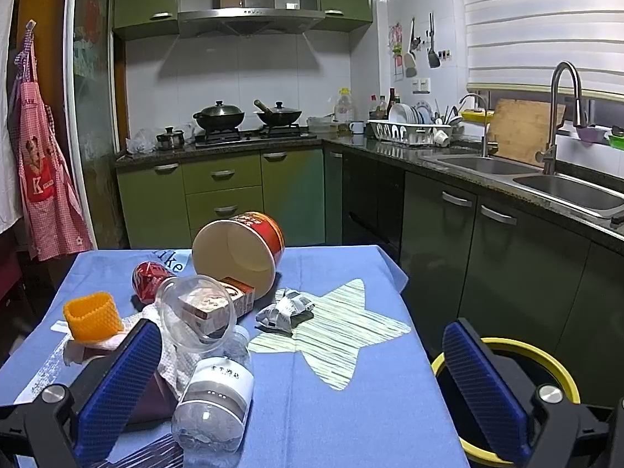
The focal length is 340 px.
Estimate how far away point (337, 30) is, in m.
2.30
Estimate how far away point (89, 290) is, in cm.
55.0
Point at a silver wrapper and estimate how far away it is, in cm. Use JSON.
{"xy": [278, 318], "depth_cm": 44.5}
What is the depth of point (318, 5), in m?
1.92
